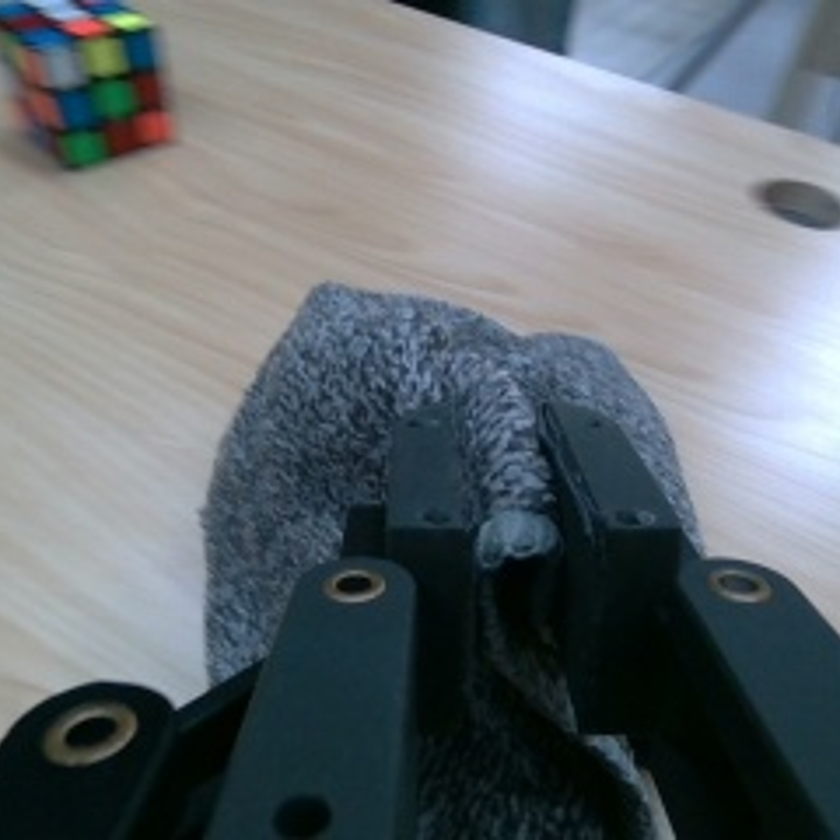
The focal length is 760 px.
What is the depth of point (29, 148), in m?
0.365
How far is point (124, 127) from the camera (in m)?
0.358
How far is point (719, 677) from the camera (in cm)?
6.2
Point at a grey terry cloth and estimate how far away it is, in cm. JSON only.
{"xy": [509, 775], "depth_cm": 10.0}
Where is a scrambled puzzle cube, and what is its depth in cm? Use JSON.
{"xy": [71, 43], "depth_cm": 32.3}
